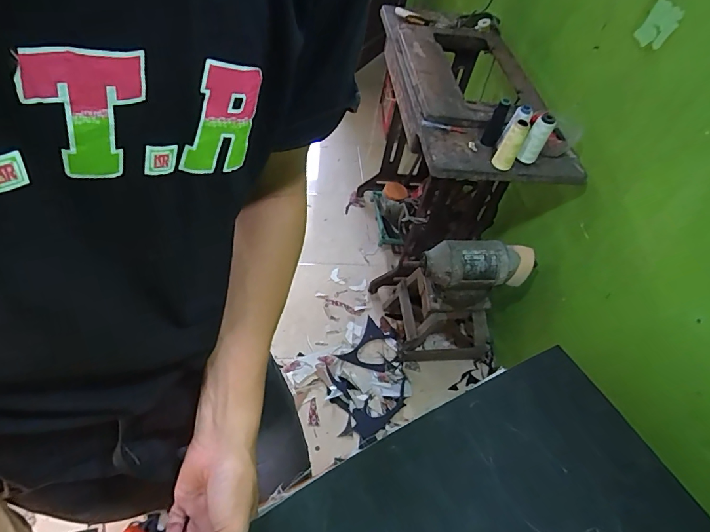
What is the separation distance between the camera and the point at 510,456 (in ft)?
1.786

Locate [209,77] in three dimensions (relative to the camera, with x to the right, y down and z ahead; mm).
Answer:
(-74, -96, 214)

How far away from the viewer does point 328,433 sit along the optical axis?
1225 millimetres

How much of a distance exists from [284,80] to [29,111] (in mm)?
129

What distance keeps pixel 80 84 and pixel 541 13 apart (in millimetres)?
1410

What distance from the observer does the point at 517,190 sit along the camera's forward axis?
137.6 centimetres

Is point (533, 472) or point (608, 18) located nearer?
point (533, 472)

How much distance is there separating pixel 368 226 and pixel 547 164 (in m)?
0.886

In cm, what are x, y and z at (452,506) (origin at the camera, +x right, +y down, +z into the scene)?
(11.5, 28.5, 49.7)

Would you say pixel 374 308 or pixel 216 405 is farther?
pixel 374 308

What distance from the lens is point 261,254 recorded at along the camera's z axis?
15.39 inches

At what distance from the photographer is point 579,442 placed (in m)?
0.567

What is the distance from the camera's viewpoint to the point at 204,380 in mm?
390

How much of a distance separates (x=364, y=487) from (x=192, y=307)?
289 millimetres

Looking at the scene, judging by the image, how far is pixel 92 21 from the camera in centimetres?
16.6

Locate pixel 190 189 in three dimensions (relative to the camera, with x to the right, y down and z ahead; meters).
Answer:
(-0.099, -0.046, 0.253)

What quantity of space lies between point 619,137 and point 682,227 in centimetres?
28.0

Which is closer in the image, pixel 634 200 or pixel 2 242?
pixel 2 242

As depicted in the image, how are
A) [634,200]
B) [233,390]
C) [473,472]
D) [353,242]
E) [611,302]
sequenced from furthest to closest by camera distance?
1. [353,242]
2. [611,302]
3. [634,200]
4. [473,472]
5. [233,390]

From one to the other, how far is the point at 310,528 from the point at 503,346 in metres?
1.095

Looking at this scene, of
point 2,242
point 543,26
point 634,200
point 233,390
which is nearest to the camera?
point 2,242

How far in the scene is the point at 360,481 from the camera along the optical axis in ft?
1.547

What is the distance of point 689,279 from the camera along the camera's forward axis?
842mm
